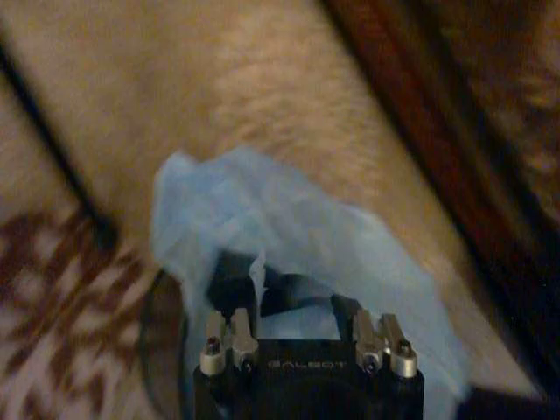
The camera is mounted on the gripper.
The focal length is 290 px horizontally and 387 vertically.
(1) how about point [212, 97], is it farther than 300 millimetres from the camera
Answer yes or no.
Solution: yes
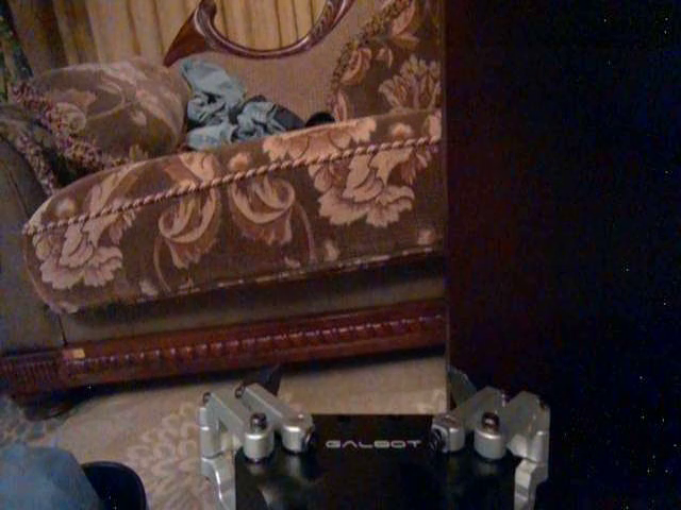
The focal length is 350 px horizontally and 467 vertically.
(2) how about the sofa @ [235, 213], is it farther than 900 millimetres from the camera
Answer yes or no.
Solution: no
